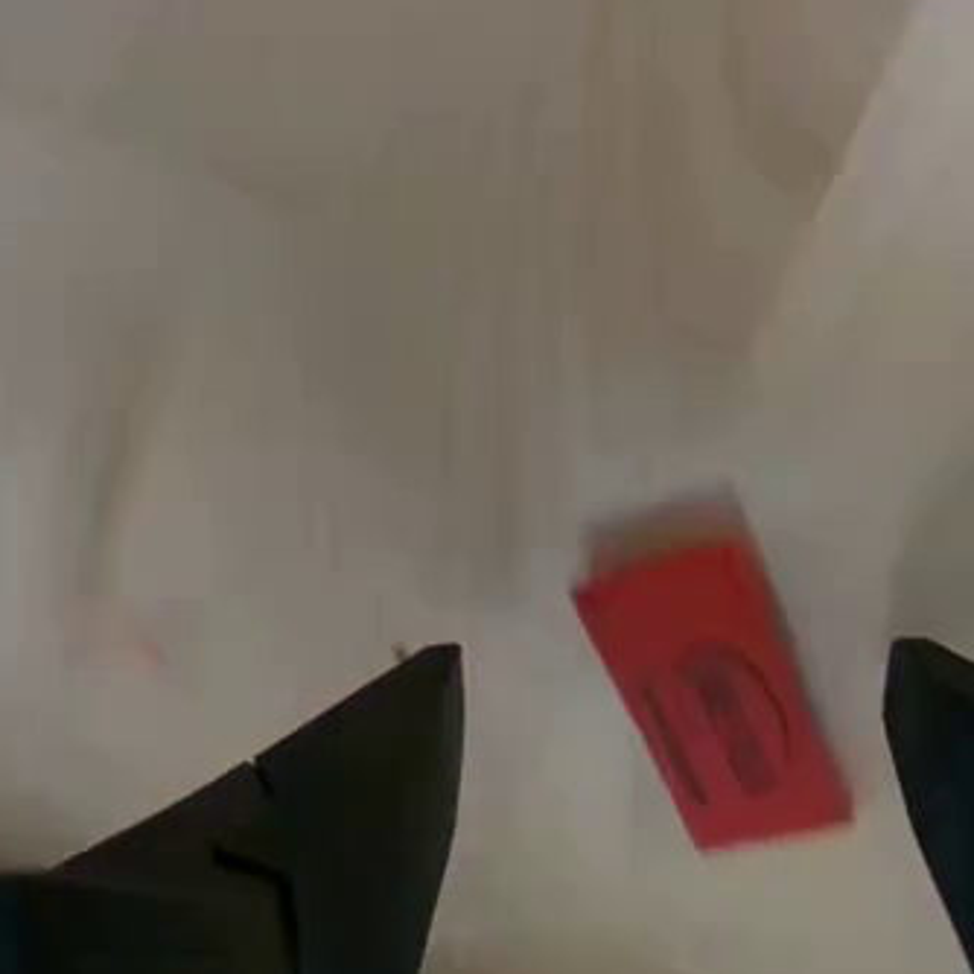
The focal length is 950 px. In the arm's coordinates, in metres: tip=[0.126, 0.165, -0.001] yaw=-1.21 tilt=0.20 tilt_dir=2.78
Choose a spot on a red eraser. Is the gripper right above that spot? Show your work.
Red eraser: pixel (710, 704)
Going straight down, the gripper lands at: (676, 637)
Gap right in the image ≈ 0.005 m
Gap up in the image ≈ -0.009 m
Image right, in the arm's axes = (cos(yaw), sin(yaw)) = (cos(-1.21), sin(-1.21)) = (0.353, -0.936)
Image up, in the arm's axes = (-sin(yaw), cos(yaw)) = (0.936, 0.353)
Move = gap right × image right + gap up × image up = 0.005 × (0.353, -0.936) + (-0.009) × (0.936, 0.353) = (-0.007, -0.008) m
New position = tip + move = (0.126, 0.165) + (-0.007, -0.008) = (0.119, 0.157) m
Length of the move = √((-0.007)² + (-0.008)²) = 0.011 m
Lined up (within 0.02 m)? 0.011 < 0.02, so yes
